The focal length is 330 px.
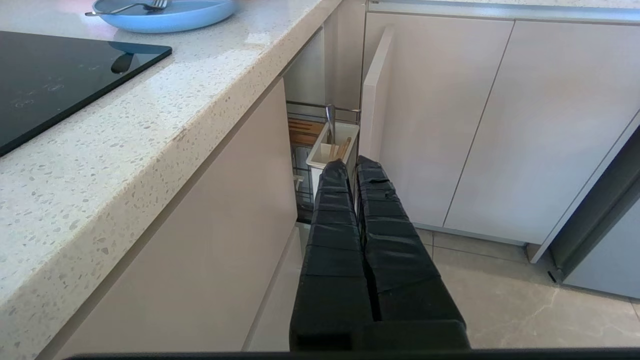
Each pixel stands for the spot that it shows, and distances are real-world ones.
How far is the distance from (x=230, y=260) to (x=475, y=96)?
2.287 ft

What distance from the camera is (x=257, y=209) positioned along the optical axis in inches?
18.20

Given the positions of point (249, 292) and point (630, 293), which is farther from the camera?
point (630, 293)

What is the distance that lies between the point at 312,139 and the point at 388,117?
0.878 ft

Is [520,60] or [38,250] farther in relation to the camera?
[520,60]

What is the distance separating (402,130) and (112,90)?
0.739 m

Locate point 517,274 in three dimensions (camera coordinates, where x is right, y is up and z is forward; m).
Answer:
(0.649, -0.283, 1.047)

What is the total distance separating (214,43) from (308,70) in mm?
428

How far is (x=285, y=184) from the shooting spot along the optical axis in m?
0.586

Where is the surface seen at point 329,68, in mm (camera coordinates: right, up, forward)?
(26, 284, 780)

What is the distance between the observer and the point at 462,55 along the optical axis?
0.731 meters

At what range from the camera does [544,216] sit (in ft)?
3.126

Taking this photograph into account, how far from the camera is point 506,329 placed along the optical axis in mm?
930

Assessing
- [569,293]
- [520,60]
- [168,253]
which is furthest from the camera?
[569,293]

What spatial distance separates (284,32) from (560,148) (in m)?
0.776

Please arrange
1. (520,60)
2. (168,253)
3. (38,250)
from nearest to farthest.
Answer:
(38,250), (168,253), (520,60)

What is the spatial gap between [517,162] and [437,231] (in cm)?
39.5

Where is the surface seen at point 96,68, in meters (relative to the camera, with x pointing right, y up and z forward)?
(-0.212, 0.113, 0.308)

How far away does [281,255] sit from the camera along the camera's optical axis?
0.630 metres

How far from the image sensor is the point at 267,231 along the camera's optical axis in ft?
1.693

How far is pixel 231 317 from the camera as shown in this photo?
42.2 cm

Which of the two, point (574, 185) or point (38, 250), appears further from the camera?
point (574, 185)

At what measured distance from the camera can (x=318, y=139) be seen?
0.689 m
